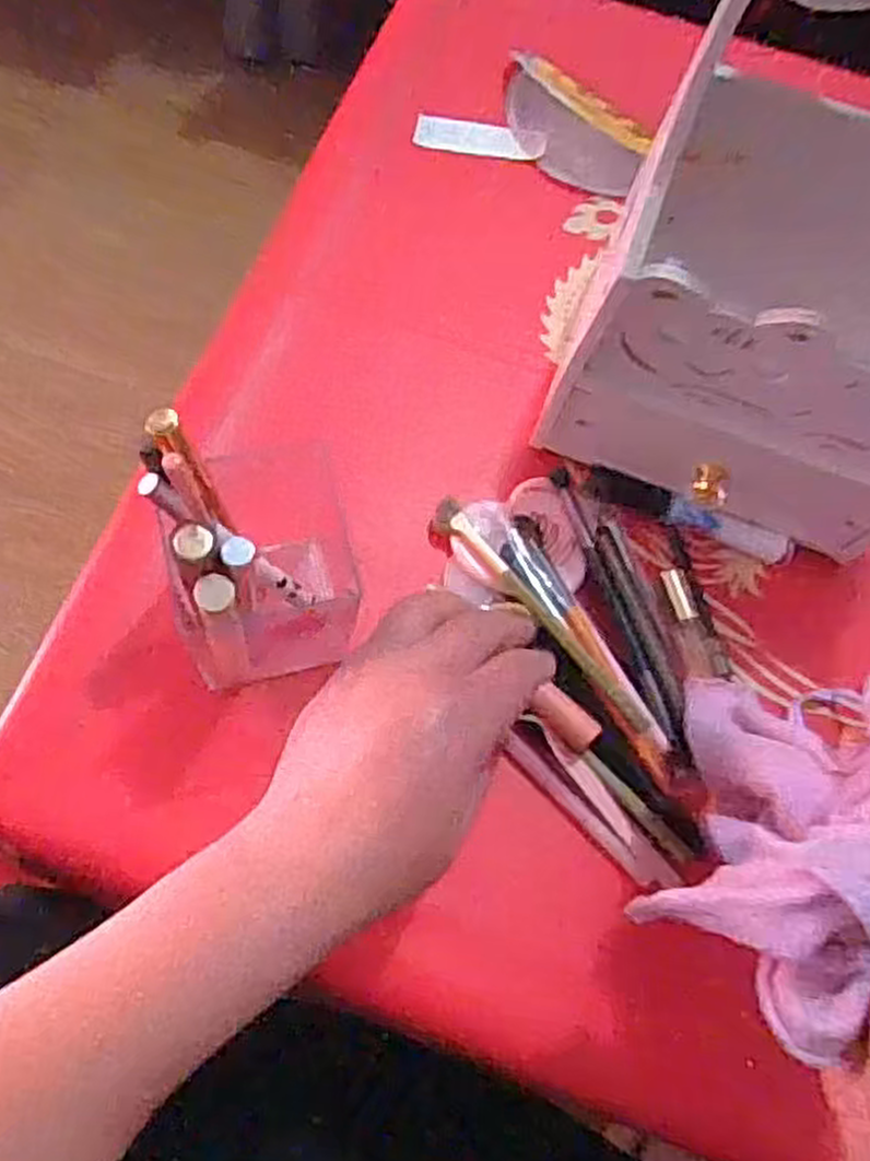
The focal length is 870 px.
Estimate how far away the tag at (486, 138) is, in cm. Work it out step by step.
Edges: (413, 130), (545, 151)
Physical span ≈ 8.4 cm
Apparent span = √((545 - 413)² + (151 - 130)²) = 134 px
Depth = focal length × physical span / apparent span = 870 × 8.4 / 134 = 54.5 cm
